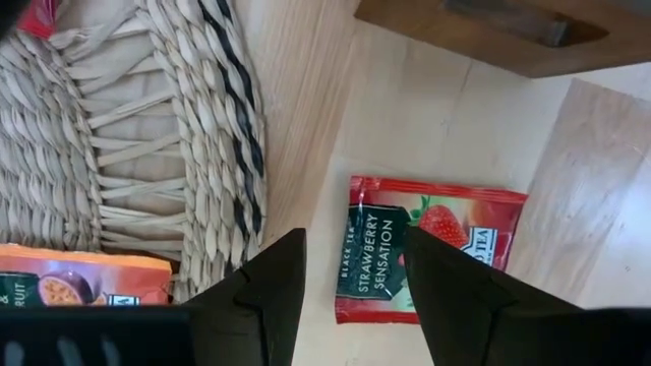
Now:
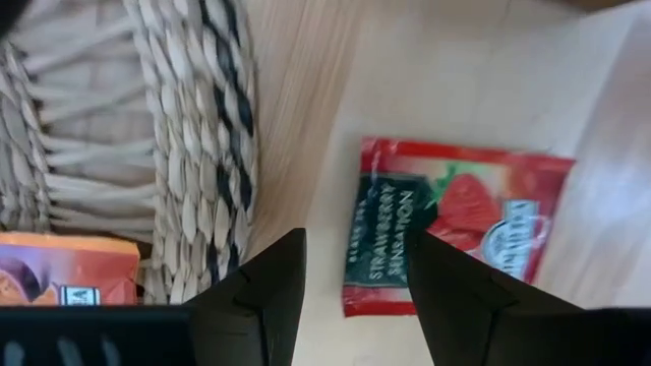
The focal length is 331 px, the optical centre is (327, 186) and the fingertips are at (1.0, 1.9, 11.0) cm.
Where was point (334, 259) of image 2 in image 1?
[328, 275]
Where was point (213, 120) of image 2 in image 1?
[231, 164]
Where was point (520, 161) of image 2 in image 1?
[482, 195]
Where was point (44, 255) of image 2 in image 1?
[96, 270]
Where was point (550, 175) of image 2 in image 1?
[507, 207]
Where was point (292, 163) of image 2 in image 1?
[294, 198]
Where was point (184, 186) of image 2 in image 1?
[208, 215]
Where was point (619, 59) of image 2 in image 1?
[562, 113]
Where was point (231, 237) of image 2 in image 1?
[244, 256]
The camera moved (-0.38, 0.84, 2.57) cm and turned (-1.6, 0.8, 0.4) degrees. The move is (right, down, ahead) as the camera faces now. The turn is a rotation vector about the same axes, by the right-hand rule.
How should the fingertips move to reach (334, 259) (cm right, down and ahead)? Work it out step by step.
Same point in image 1: (328, 275)
Lens distortion: small
Without the rotation = (328, 275) rotated by (1.6, -0.8, -0.4) degrees = (324, 265)
Shift in x = 324 − 334 = -10 px
Pixels from centre = 324 − 327 = -3 px
Depth = (focal length × move right − pixels from centre × move ahead) ÷ shift = (331 × (-0.38) − (-3) × 2.57) ÷ (-10) = (-125.78 − (-7.71)) ÷ (-10) = -118.07 ÷ (-10) = 11.8 cm
Right of the camera = (x − centre x) × depth ÷ focal length = (334 − 327) × 11.8 ÷ 331 = 0.2 cm
Down from the camera = (y − centre y) × depth ÷ focal length = (259 − 186) × 11.8 ÷ 331 = 2.6 cm
From the fingertips = (right, down, depth) − fingertips = (0.2, 2.6, 11.8) − (1.0, 1.9, 11.0) = (-0.8, 0.7, 0.8) cm
Would the fingertips close on that exact spot? maybe
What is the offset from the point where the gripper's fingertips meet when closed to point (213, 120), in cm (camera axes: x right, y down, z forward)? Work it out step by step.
Same point in image 1: (231, 164)
Lens distortion: small
Without the rotation = (231, 164) rotated by (1.6, -0.8, -0.4) degrees = (226, 155)
Shift in y = 155 − 120 = 35 px
Pixels from centre = 155 − 186 = -31 px
Depth = (focal length × move down − pixels from centre × move ahead) ÷ shift = (331 × 0.84 − (-31) × 2.57) ÷ 35 = (278.04 − (-79.67)) ÷ 35 = 357.71 ÷ 35 = 10.2 cm
Right of the camera = (x − centre x) × depth ÷ focal length = (213 − 327) × 10.2 ÷ 331 = -3.5 cm
Down from the camera = (y − centre y) × depth ÷ focal length = (120 − 186) × 10.2 ÷ 331 = -2.0 cm
From the fingertips = (right, down, depth) − fingertips = (-3.5, -2.0, 10.2) − (1.0, 1.9, 11.0) = (-4.5, -3.9, -0.8) cm
Would the fingertips close on that exact spot? no
